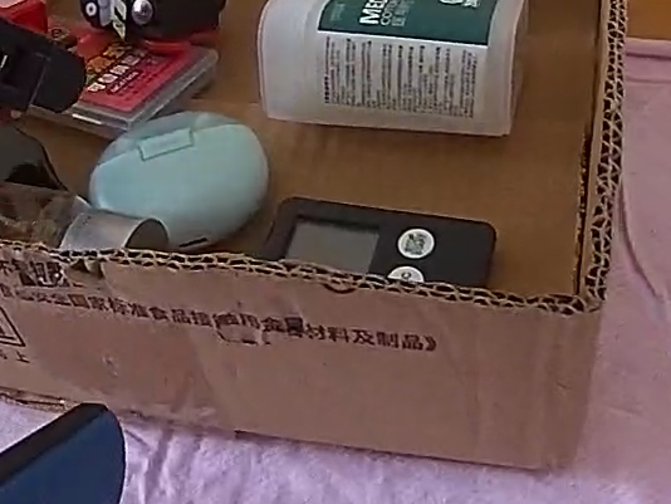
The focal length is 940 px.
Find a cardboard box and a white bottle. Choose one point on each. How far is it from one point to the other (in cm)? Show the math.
Cardboard box: at (211, 341), depth ≈ 22.3 cm
White bottle: at (351, 45), depth ≈ 29.2 cm
Gap across the image ≈ 8.8 cm
Depth gap = 29.2 − 22.3 = 6.9 cm
Straight-line distance = √(gap across the image² + depth gap²) = √(8.8² + 6.9²) = 11.2 cm
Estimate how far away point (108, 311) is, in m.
0.222
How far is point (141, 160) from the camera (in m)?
0.287
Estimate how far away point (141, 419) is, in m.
0.268
